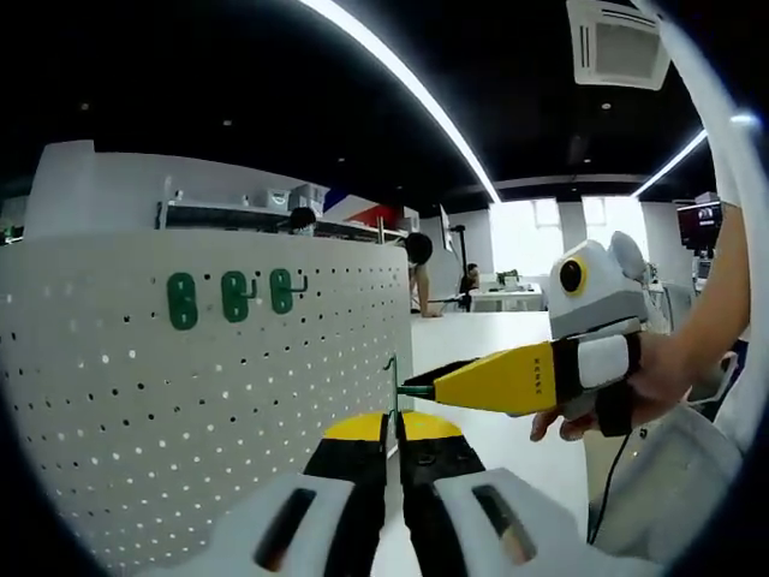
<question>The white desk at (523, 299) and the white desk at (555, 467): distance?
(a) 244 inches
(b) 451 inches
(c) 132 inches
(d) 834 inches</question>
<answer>(c) 132 inches</answer>
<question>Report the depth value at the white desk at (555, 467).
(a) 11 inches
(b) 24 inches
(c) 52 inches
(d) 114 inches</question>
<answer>(a) 11 inches</answer>
